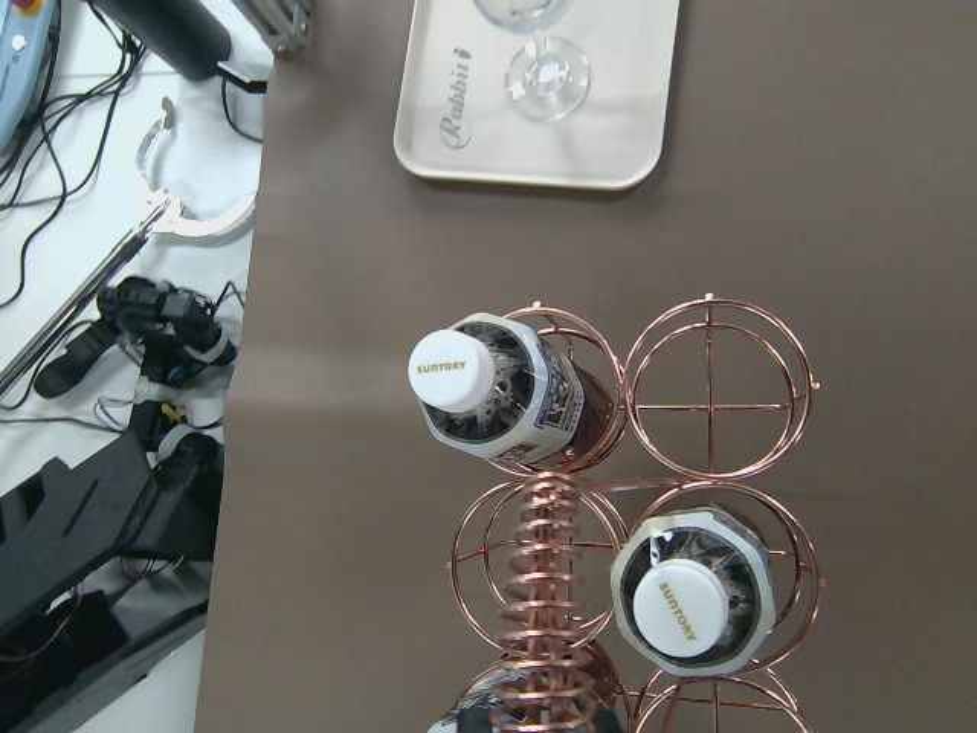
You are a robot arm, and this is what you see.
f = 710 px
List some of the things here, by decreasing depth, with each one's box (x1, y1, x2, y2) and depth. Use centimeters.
- white tray: [394, 0, 678, 189]; 59.8 cm
- clear wine glass: [473, 0, 591, 121]; 57.8 cm

